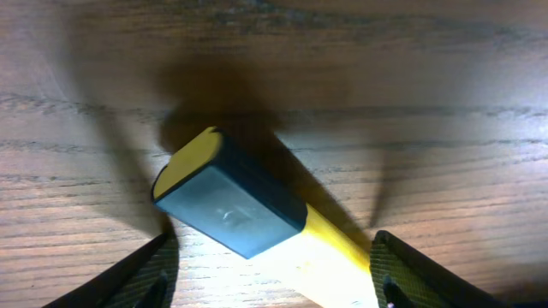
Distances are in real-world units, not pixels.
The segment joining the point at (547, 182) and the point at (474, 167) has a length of 3.2 cm.
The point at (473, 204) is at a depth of 9.9 cm.
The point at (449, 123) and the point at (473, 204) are 4.1 cm apart.
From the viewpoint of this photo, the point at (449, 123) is 7.7 cm away.
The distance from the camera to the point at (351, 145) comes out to 7.9 cm.
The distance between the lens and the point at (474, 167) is 8.8 cm.
